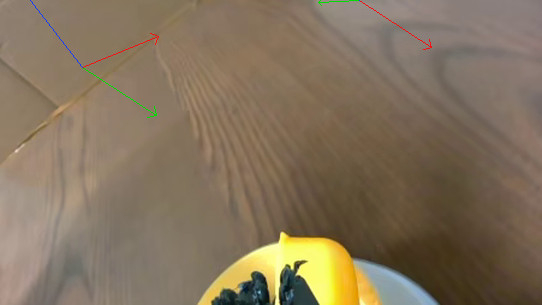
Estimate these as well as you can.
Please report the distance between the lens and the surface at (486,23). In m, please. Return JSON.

{"answer_m": 0.374}

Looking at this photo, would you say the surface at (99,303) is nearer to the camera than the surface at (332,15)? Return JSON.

{"answer": true}

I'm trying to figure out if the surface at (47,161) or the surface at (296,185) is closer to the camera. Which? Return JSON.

{"answer": "surface at (296,185)"}

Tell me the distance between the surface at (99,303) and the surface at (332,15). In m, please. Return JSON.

{"answer_m": 0.449}

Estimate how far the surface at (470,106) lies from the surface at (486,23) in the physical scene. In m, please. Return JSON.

{"answer_m": 0.106}

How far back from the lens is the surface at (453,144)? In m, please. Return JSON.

{"answer_m": 0.306}

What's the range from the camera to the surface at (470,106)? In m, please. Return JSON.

{"answer_m": 0.322}

